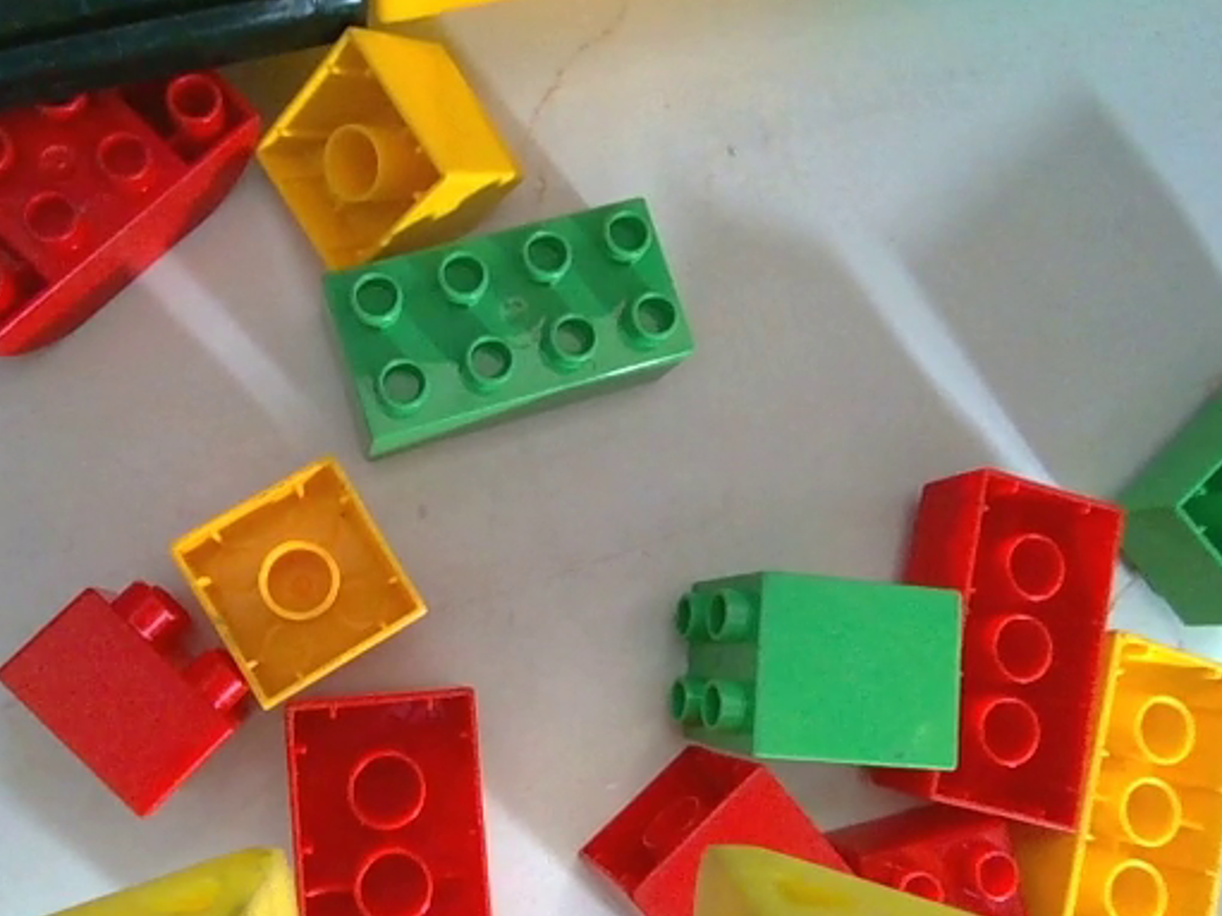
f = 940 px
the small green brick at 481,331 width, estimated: 3 cm
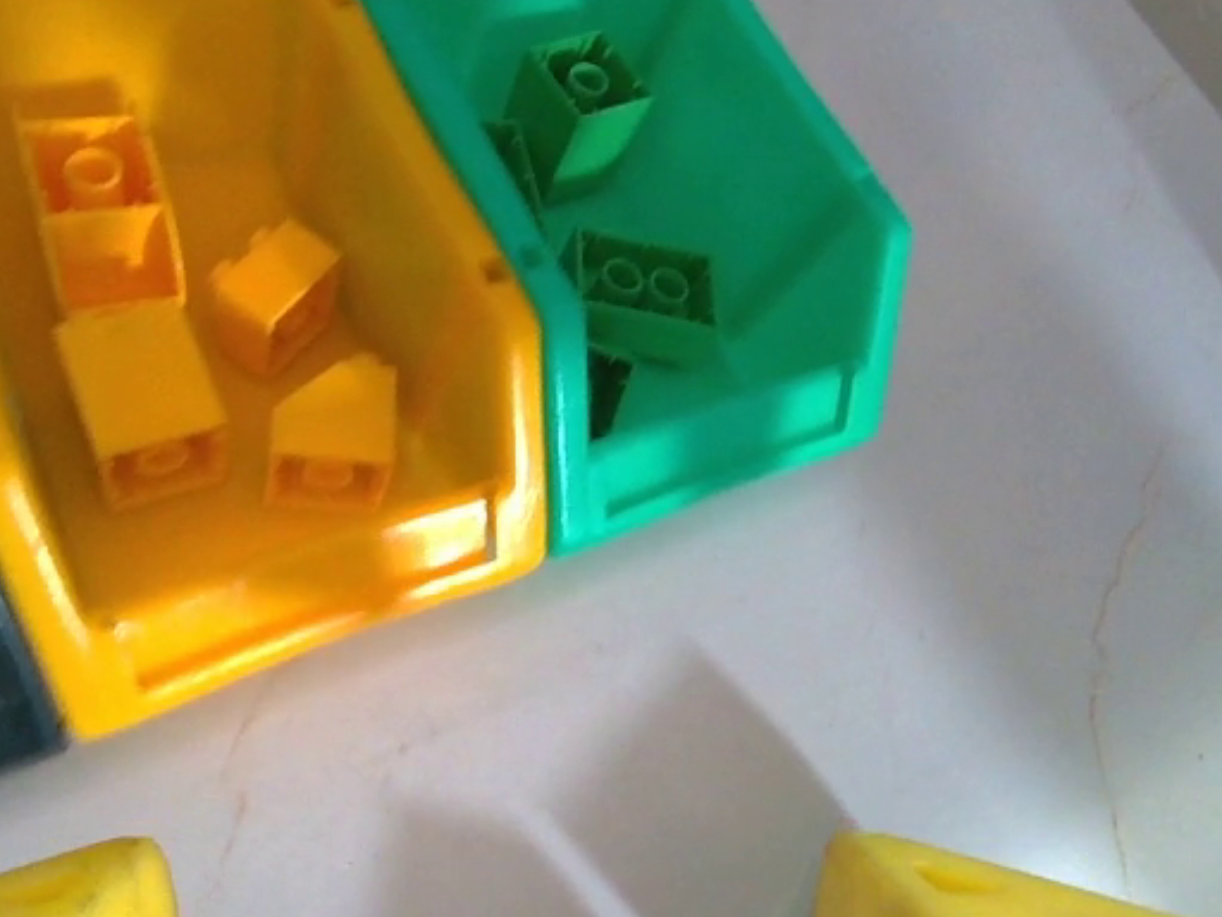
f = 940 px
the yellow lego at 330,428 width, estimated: 3 cm
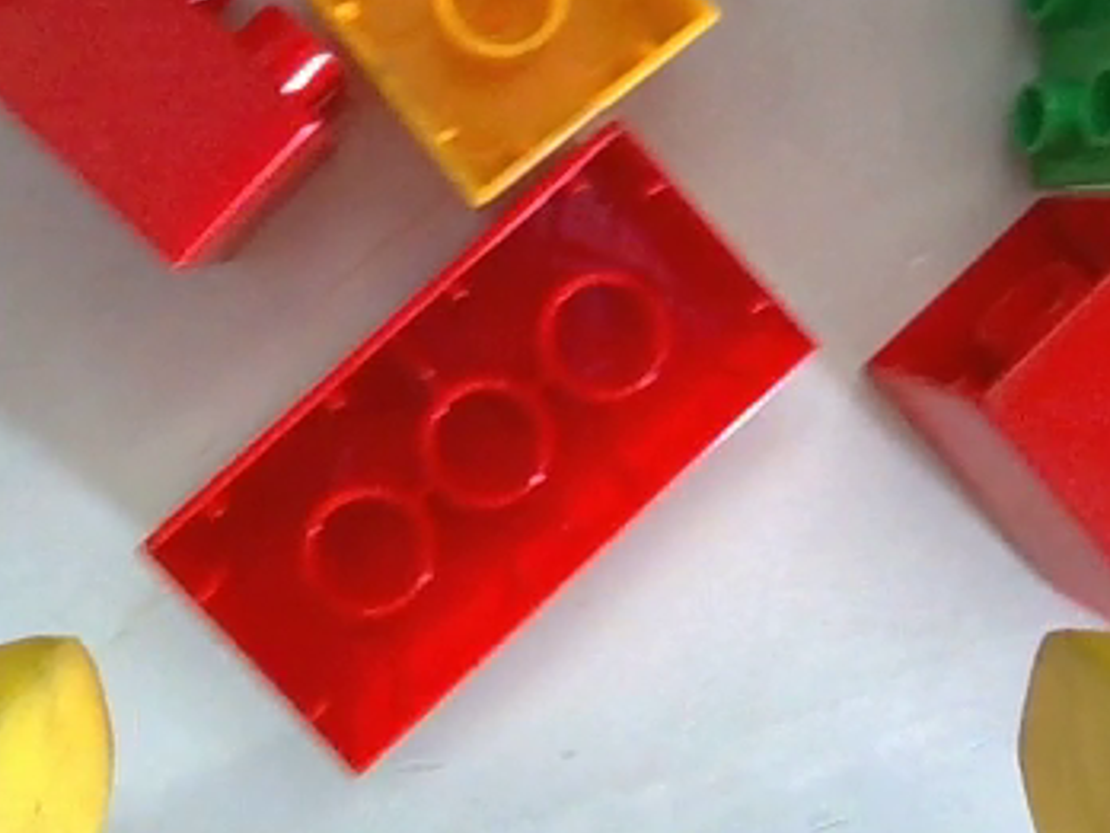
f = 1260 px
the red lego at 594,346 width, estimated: 3 cm
